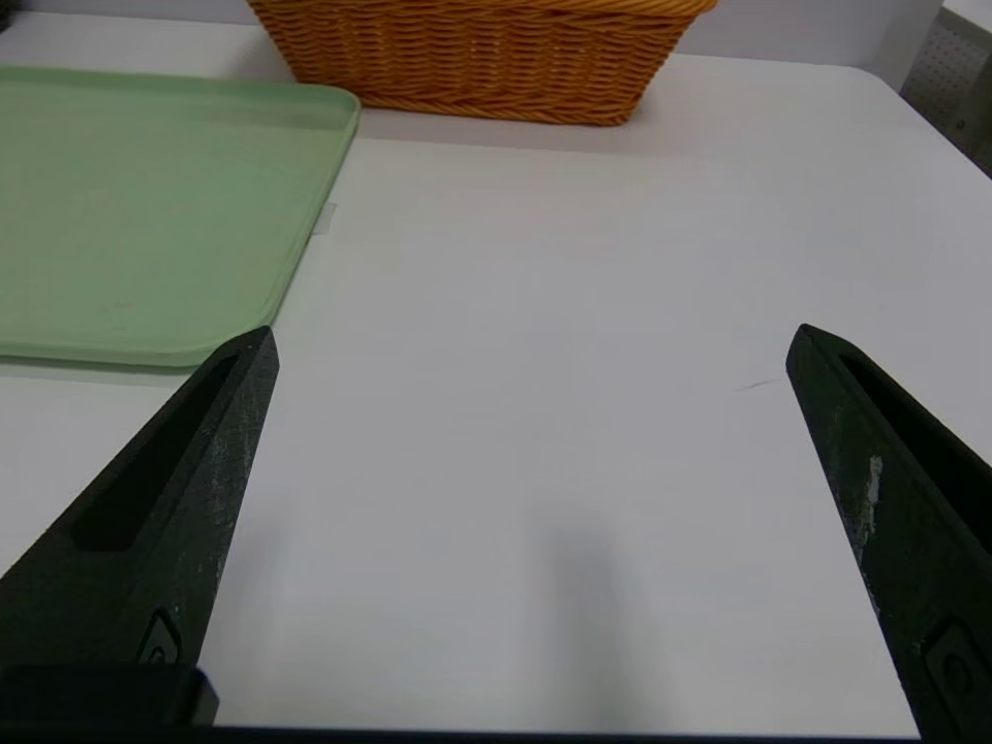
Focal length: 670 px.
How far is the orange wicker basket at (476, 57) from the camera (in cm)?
41.9
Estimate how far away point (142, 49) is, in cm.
50.2
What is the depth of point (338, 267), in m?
0.311
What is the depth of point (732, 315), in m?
0.299
